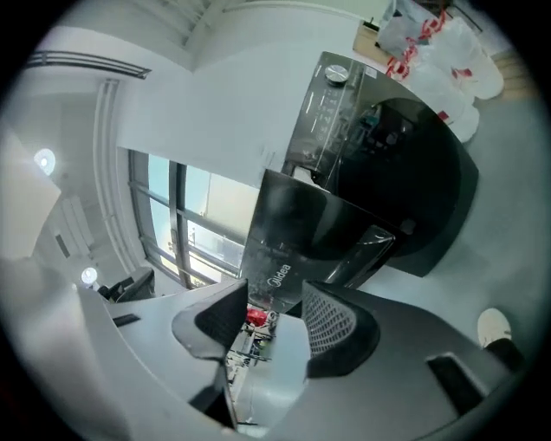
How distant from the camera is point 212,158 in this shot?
124.4cm

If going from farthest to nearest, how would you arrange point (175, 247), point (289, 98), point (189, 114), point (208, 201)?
point (175, 247)
point (208, 201)
point (189, 114)
point (289, 98)

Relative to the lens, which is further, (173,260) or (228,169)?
(173,260)

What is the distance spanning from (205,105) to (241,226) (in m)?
1.61

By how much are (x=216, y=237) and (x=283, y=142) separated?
5.825ft

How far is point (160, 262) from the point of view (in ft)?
9.44

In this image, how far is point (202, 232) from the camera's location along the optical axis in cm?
209.4

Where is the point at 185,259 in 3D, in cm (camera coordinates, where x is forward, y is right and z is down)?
(253.5, -199.7, 87.7)

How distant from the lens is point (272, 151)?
45.01 inches

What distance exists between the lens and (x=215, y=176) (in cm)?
166.2

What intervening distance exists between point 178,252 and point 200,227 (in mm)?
1143

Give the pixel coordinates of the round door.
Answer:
(406,172)

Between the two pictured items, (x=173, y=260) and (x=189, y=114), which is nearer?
(x=189, y=114)

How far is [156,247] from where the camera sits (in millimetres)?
2598

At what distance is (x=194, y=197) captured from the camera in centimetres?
186.8

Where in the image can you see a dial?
(337,74)

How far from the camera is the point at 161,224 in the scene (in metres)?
2.20

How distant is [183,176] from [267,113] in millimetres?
1597

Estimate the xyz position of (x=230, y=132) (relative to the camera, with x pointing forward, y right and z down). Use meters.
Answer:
(1.111, -0.450, -0.864)
